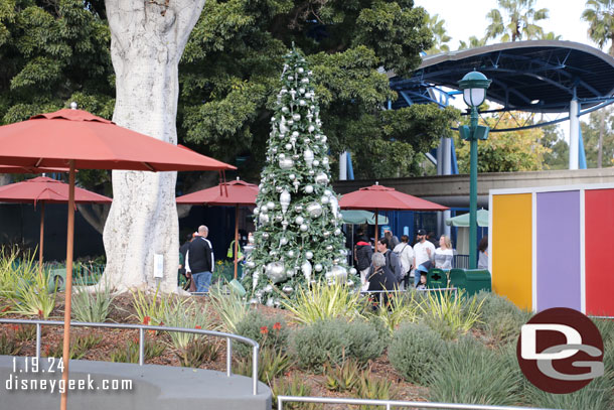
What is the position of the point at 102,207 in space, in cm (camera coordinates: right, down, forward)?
(-637, 6, 2211)

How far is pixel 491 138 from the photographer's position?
50.4 meters

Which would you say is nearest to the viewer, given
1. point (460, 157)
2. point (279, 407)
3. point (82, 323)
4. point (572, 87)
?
point (279, 407)

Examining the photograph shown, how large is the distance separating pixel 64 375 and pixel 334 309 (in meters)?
3.58

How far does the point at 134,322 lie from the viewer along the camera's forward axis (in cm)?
834

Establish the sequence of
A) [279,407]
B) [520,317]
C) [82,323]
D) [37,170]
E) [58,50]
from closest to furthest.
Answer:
[279,407] < [82,323] < [37,170] < [520,317] < [58,50]

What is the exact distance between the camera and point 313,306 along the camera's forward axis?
27.1 ft

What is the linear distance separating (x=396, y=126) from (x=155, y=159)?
54.0 feet

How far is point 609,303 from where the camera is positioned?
31.3ft

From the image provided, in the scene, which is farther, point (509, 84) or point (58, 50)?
point (509, 84)

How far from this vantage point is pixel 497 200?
11273 mm

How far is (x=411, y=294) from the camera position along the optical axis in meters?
9.59

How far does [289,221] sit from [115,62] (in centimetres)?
372

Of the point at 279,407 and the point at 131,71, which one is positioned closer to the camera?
the point at 279,407

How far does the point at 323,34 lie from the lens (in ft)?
77.7

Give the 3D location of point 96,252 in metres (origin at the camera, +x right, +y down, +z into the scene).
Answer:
(-7.84, 1.76, 26.41)

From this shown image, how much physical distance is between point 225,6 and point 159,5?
7501 millimetres

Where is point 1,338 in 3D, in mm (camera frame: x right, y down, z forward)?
(-3064, 1343, 7125)

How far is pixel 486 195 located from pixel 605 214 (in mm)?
16243

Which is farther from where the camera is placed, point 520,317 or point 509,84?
point 509,84

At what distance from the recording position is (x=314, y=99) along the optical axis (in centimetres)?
1083

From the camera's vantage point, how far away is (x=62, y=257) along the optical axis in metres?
25.5

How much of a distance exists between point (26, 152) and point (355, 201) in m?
11.1
